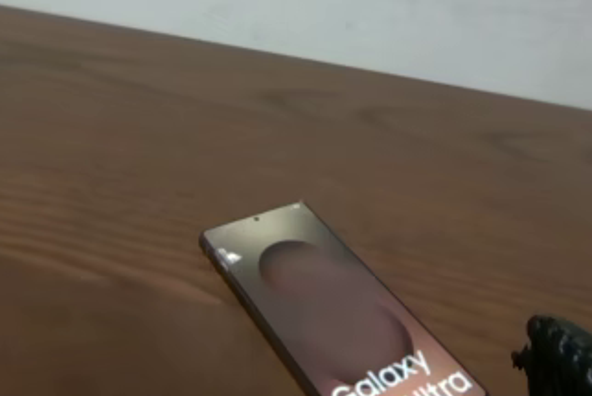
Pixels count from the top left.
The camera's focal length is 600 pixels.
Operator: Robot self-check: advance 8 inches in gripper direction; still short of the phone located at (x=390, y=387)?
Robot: no
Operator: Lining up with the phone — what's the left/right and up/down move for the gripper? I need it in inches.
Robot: It needs 2.4 inches right and 6.3 inches down.
